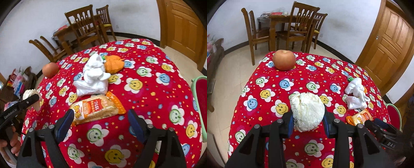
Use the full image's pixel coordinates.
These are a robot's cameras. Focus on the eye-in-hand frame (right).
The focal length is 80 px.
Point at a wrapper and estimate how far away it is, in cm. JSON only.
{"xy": [359, 117], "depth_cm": 16.0}
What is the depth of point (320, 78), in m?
0.25
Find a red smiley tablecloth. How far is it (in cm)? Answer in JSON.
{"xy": [279, 93], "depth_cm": 18.7}
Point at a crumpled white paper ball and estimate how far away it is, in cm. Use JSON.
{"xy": [307, 110], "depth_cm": 9.4}
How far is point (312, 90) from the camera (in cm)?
21.3
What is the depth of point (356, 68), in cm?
37.2
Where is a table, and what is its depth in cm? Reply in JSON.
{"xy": [280, 20], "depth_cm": 68.0}
